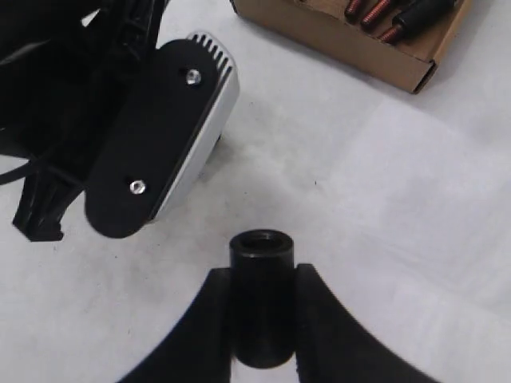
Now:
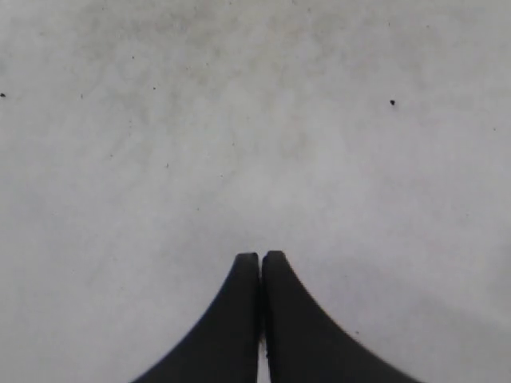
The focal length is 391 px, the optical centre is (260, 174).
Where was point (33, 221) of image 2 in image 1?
[18, 345]
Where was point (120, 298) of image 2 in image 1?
out of view
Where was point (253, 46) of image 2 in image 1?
[186, 218]
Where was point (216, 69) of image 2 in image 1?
[156, 233]
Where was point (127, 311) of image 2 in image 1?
out of view
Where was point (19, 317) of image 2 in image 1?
out of view
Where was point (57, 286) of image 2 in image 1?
out of view
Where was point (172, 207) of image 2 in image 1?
[125, 354]
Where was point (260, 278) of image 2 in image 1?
on the gripper
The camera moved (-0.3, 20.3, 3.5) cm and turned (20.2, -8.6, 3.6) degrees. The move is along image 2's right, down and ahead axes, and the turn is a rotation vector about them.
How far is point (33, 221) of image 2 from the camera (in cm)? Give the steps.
Match in image 1: (18, 345)
Lens distortion: small
Without the rotation = (18, 345) rotated by (-20.2, 8.6, -3.6) degrees = (61, 539)
Shift in y = 539 - 221 = 318 px
Pixels from centre = 539 - 174 = 365 px
Depth = (focal length · move down - pixels from centre · move ahead) / shift = (391 · 20.3 - 365 · 3.5) / 318 = (7937.3 - 1277.5) / 318 = 6659.8 / 318 = 20.9 cm
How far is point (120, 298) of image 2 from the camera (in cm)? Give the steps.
Match in image 1: out of view, so can't triangulate
Estimated depth ≈ 17.6 cm
